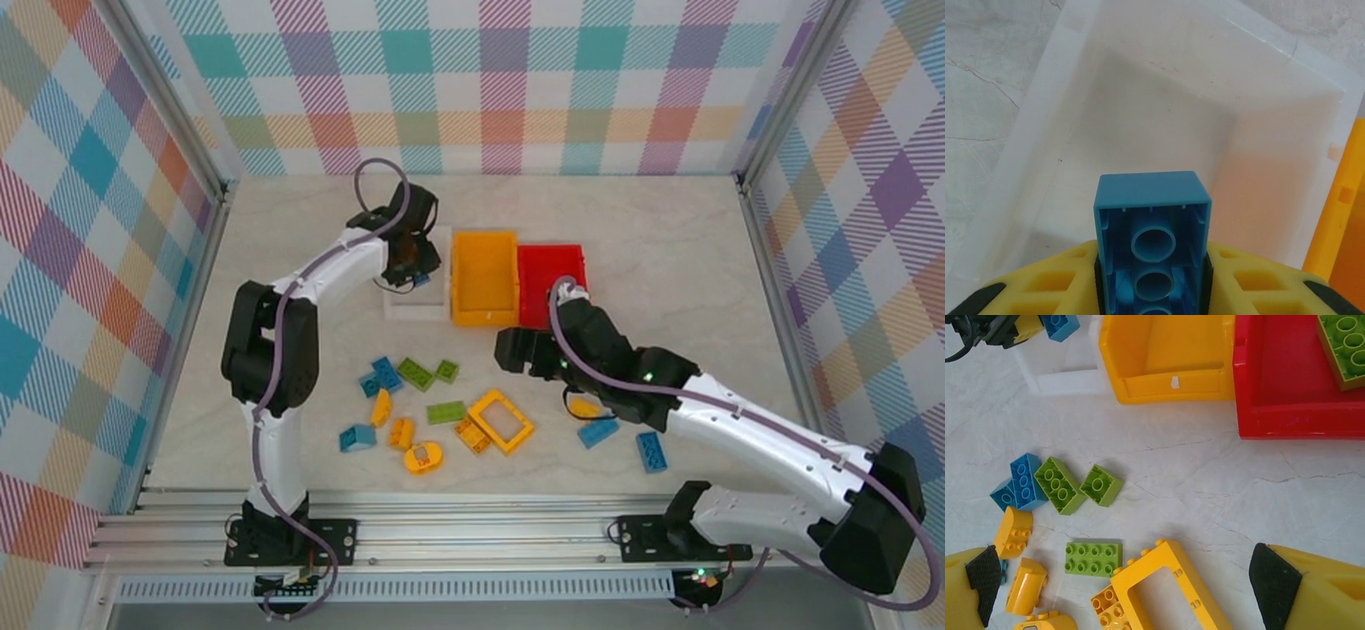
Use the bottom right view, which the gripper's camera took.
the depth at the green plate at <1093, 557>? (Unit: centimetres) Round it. Roughly 30 centimetres.
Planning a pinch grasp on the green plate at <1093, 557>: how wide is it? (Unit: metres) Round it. I'd say 0.03 metres.
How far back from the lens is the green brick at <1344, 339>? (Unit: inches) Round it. Looks like 9 inches.
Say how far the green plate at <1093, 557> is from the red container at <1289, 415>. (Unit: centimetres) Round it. Approximately 22 centimetres.
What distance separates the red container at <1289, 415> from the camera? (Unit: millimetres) That's 211 millimetres.
